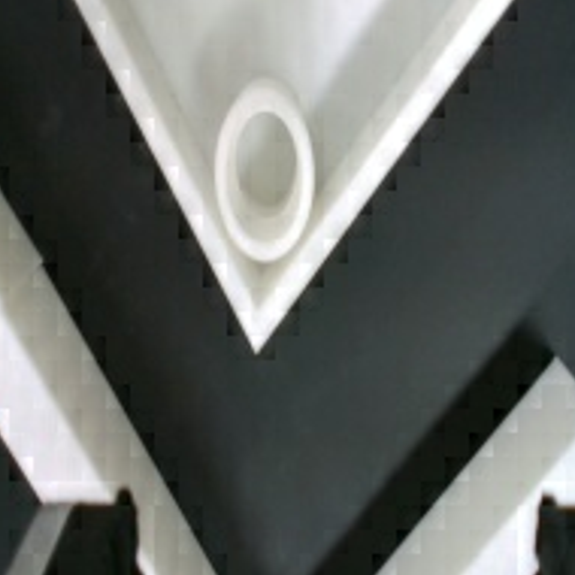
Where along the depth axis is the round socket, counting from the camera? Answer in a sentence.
The round socket has a depth from the camera of 178 millimetres.
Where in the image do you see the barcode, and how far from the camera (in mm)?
This image doesn't seem to have a barcode in it.
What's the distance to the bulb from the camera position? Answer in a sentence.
I can't see the bulb here.
